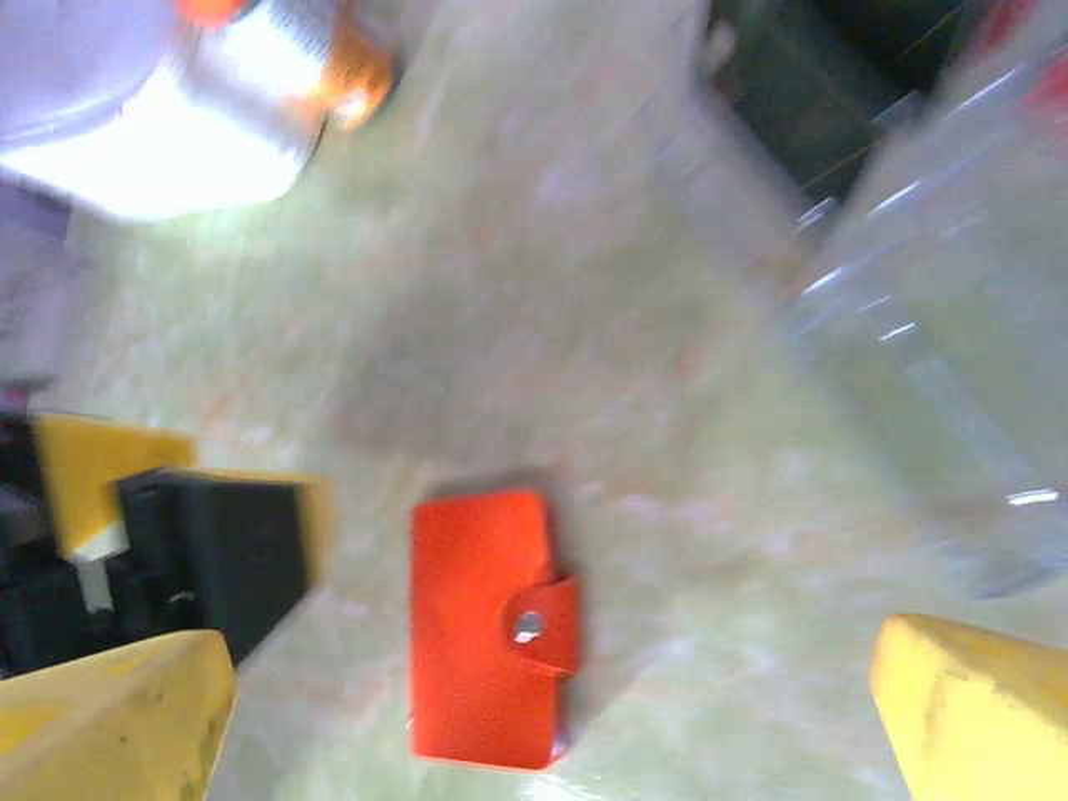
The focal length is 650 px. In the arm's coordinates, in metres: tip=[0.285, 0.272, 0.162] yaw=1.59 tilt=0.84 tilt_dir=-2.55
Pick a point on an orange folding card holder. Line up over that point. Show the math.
Orange folding card holder: at (494, 613)
Going straight down, the gripper lands at: (781, 596)
Gap right in the picture ≈ -0.105 m
Gap up in the picture ≈ -0.006 m
Picture right, in the arm's axes = (cos(yaw), sin(yaw)) = (cos(1.59), sin(1.59)) = (-0.019, 1.000)
Picture up, in the arm's axes = (-sin(yaw), cos(yaw)) = (-1.000, -0.019)
Move = gap right × picture right + gap up × picture up = -0.105 × (-0.019, 1.000) + (-0.006) × (-1.000, -0.019) = (0.008, -0.105) m
Target = tip + move = (0.285, 0.272) + (0.008, -0.105) = (0.293, 0.167) m
Distance to move = √(0.008² + (-0.105)²) = 0.105 m
Lined up already (within 0.02 m)? 0.105 ≥ 0.02, so no
